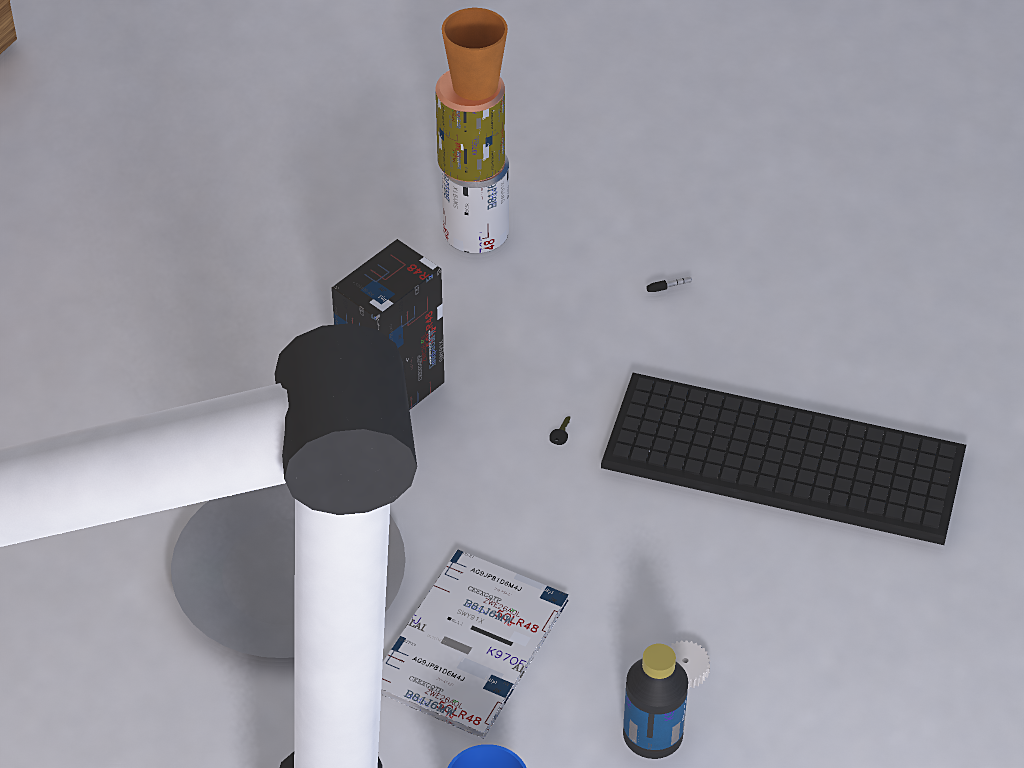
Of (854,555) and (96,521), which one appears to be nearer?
(96,521)

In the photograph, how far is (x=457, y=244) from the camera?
107.05 inches

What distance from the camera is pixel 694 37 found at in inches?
117.20

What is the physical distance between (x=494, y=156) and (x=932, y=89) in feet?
1.992

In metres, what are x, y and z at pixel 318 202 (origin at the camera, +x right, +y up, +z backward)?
(-0.221, 0.208, -2.781)

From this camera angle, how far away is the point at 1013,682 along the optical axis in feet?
7.677

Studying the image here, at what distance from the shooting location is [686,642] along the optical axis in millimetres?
2354

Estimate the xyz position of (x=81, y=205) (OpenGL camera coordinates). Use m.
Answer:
(-0.492, 0.204, -2.777)

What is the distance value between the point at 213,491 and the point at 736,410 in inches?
36.52

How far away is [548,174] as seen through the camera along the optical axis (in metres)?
2.813

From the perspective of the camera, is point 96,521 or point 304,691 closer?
point 96,521

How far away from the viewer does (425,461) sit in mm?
2523

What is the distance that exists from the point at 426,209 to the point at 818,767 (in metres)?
0.842

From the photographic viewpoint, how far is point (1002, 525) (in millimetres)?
2469

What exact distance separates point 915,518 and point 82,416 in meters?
0.873

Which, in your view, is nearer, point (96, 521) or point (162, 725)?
point (96, 521)

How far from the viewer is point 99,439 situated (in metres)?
1.749
